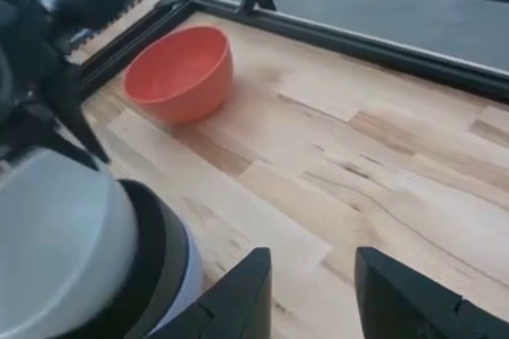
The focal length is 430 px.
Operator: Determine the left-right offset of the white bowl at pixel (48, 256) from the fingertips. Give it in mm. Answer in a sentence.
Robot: Measured left/right from the fingertips, the white bowl at pixel (48, 256) sits 192 mm to the left.
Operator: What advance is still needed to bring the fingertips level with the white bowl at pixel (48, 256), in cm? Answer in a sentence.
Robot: The remaining forward travel before the fingers are even with the white bowl at pixel (48, 256) is 20.5 cm.
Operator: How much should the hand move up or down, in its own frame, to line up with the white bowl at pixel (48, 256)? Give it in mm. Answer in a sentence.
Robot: For the arm to point straight at the white bowl at pixel (48, 256), its up/down shift in the gripper's frame is 116 mm down.
